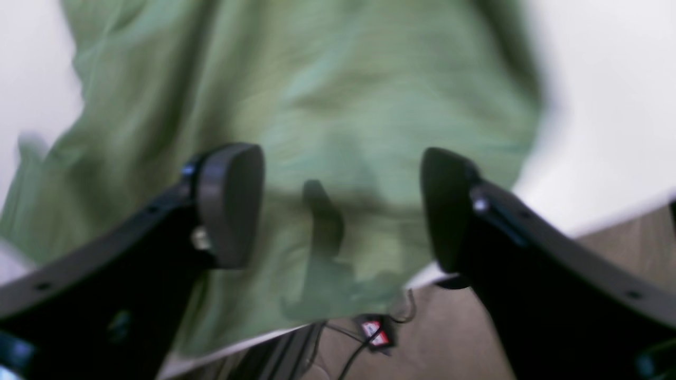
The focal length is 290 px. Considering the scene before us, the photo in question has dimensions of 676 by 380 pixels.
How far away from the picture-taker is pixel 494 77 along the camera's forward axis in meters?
0.18

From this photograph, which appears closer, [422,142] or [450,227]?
[450,227]

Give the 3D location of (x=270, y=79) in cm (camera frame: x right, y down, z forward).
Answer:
(-4.9, -7.8, 20.4)

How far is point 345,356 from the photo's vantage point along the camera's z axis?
0.99 m

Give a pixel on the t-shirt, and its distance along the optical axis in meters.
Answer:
(316, 105), 0.199 meters

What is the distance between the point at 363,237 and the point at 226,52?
0.16 metres

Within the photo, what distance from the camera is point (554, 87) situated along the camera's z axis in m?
0.18

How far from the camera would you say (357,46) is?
0.19m

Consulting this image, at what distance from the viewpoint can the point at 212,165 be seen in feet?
0.25

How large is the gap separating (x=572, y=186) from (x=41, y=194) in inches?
15.82

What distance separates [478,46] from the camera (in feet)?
0.60

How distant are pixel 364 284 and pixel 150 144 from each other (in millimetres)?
192

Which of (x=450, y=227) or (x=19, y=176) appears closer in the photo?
(x=450, y=227)

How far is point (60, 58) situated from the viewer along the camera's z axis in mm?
224

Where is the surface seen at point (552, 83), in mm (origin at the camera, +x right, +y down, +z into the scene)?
(134, -67, 180)

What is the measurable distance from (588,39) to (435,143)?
0.11 metres

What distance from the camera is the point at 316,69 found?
0.20 m
